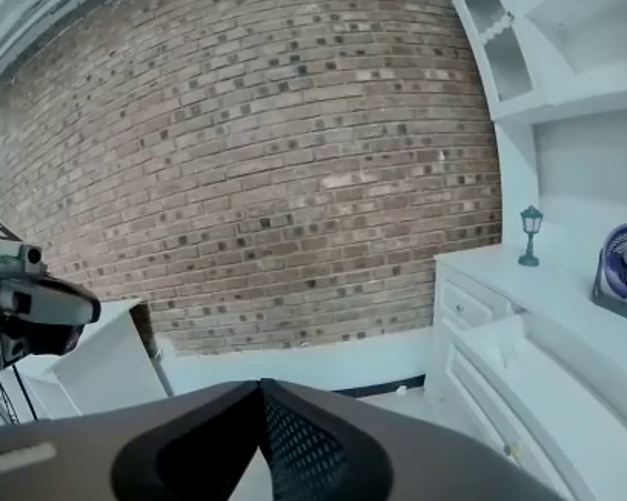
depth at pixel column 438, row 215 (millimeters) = 1018
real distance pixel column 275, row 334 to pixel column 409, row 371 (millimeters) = 733
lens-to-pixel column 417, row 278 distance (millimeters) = 1073
